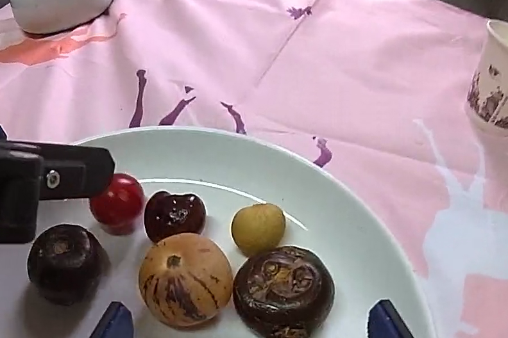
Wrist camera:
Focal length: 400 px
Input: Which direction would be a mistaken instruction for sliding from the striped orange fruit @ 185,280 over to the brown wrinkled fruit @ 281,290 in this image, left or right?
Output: Left
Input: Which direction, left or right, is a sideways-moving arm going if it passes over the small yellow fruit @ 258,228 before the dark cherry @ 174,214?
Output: Left
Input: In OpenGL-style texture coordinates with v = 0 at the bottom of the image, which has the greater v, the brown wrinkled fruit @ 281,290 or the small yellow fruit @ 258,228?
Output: The small yellow fruit
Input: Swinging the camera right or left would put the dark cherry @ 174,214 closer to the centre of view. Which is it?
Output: Left
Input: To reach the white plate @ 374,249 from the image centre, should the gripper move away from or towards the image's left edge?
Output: Away from
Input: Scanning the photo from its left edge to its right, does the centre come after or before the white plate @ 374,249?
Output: Before
